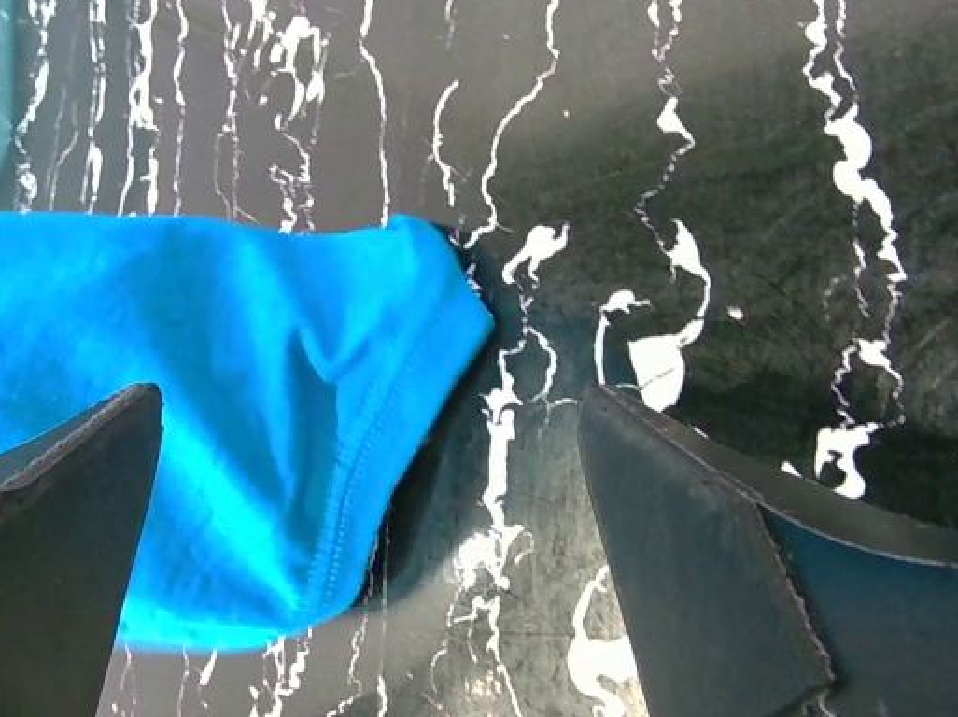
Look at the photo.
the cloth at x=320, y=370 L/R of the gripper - left
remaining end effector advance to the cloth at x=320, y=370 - 4 cm
